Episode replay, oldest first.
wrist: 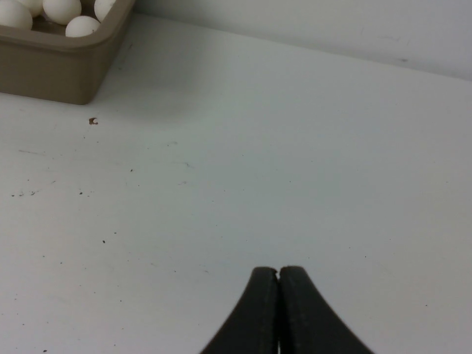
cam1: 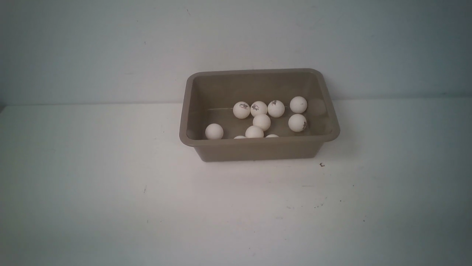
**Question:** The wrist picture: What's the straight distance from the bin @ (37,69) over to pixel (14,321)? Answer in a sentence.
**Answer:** It comes to 21.9 cm.

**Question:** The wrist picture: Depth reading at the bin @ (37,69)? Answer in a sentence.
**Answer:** The bin @ (37,69) sits about 40.8 cm away.

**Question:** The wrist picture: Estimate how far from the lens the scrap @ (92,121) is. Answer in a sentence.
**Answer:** It's about 43.7 cm away.

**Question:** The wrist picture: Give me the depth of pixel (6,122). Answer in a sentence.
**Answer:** I'd say 42.4 cm.

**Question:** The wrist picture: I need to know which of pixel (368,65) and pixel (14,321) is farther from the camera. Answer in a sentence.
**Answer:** Pixel (368,65) is deeper.

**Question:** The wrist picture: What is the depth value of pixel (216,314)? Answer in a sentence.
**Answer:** It's about 32.1 cm away.

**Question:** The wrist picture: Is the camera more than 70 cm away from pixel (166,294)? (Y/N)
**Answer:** N.

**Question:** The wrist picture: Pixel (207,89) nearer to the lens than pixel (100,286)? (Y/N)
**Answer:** N.

